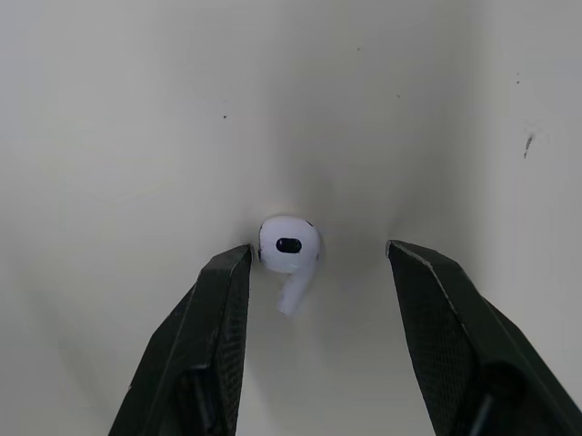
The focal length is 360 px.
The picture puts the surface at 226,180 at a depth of 9.5 cm.
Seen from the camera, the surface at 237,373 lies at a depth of 7.9 cm.
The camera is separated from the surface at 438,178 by 9.7 cm.
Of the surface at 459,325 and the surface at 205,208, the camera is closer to the surface at 459,325.
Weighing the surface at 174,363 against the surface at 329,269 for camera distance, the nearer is the surface at 174,363.
